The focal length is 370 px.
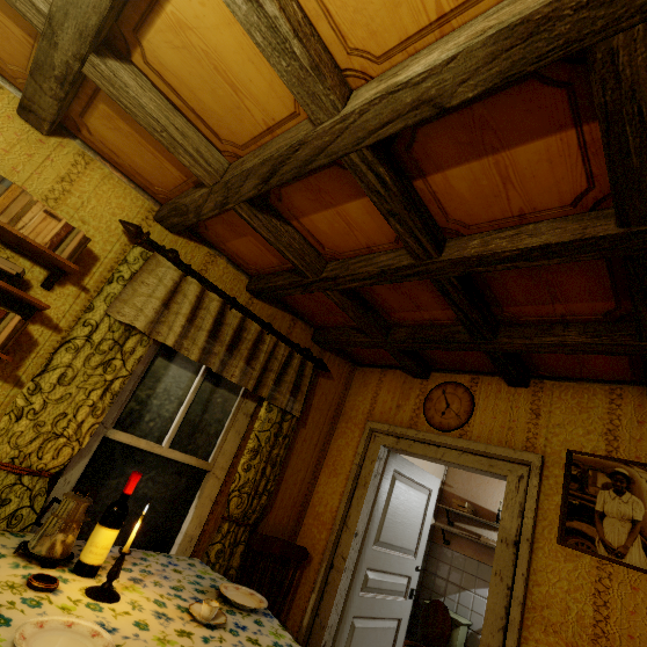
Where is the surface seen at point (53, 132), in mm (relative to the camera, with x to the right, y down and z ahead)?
(-1560, -1102, 2211)

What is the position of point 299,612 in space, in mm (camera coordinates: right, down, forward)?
(-193, 2406, 3029)

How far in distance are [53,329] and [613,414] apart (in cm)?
353

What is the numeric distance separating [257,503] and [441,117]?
9.38 feet

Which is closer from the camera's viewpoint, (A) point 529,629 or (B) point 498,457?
(A) point 529,629

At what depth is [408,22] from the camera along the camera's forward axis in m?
1.15

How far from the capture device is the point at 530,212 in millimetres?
1581

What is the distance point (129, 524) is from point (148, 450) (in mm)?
491

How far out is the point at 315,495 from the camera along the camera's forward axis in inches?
139

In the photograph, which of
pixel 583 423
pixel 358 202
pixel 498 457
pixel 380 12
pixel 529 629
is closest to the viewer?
pixel 380 12

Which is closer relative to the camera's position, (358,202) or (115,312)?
(358,202)

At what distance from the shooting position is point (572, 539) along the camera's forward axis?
86.6 inches

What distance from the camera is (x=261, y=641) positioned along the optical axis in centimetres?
173

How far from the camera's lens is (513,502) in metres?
2.49

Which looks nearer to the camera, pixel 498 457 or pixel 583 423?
pixel 583 423

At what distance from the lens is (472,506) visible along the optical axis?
4907mm

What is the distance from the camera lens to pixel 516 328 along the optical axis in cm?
233

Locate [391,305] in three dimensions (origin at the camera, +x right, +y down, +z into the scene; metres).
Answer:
(0.50, -0.13, 2.71)

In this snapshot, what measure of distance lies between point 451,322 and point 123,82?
227 centimetres

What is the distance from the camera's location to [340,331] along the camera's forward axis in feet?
11.2

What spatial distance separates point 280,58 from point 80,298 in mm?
1813

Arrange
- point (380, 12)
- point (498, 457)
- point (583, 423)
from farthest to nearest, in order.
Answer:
point (498, 457) → point (583, 423) → point (380, 12)

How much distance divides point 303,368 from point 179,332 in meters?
1.16
